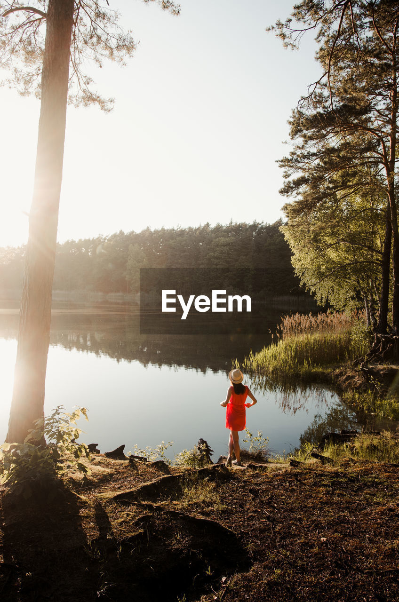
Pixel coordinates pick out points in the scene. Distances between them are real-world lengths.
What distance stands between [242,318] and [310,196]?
28.8m

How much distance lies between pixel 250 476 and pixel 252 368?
943 cm

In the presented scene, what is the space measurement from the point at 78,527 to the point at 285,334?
12.9 m

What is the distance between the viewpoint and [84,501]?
3.28 m

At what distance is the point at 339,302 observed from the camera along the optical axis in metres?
18.4

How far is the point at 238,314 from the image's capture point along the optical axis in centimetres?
4812

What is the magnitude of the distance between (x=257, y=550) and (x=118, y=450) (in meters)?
3.25

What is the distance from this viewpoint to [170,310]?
52.8 m

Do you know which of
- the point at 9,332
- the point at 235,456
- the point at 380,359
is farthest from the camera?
the point at 9,332

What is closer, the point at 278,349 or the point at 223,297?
the point at 278,349

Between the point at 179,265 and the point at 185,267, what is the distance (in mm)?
1409

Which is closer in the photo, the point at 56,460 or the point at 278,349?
the point at 56,460

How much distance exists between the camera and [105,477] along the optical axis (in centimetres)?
407

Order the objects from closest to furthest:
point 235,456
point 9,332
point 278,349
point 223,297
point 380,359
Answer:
point 235,456, point 380,359, point 278,349, point 9,332, point 223,297

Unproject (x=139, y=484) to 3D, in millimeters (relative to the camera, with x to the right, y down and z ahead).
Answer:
(-610, 1884, 3918)

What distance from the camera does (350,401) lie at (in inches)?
373

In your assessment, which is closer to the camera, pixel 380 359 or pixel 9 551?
pixel 9 551

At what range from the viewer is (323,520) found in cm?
304

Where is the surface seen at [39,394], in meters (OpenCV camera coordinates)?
(-1.72, 1.00, 4.11)

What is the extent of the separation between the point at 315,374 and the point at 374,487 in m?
8.83

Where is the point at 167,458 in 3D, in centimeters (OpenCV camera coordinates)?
(-51, 254, 614)

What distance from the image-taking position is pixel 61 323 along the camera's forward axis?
30.1m

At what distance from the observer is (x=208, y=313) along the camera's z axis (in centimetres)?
5031
